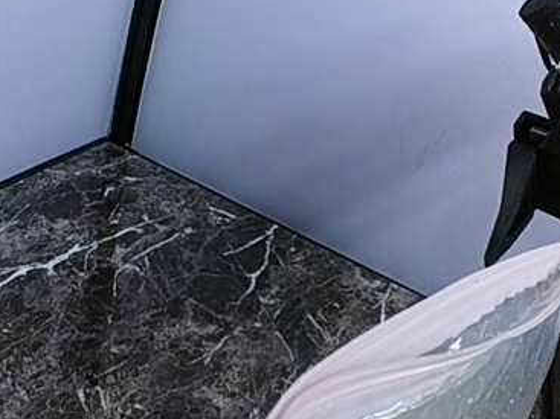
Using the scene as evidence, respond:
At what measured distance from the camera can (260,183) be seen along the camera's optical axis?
2.591ft

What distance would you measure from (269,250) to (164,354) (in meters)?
0.23

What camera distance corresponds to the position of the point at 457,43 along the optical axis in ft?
2.00

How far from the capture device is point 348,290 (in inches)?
25.14

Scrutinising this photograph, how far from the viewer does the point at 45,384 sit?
0.39 metres

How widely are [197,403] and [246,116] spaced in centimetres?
44.7

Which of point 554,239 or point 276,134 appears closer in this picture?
point 554,239

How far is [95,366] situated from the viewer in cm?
42.5

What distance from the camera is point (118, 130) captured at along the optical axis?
82.3 cm

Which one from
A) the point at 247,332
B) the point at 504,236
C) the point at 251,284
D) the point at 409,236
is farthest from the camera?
the point at 409,236

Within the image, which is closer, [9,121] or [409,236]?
[9,121]

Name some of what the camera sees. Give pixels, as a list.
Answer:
- zipper [434, 328]

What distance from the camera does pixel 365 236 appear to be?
756mm

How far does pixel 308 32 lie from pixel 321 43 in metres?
0.02

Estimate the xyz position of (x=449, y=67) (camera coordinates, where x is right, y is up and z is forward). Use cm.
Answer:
(21.6, 17.9, 62.5)

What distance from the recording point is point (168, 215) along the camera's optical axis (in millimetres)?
657

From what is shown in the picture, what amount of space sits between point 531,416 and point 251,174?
0.52 m

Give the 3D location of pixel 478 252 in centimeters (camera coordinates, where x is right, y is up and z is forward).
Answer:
(27.8, -6.0, 69.8)
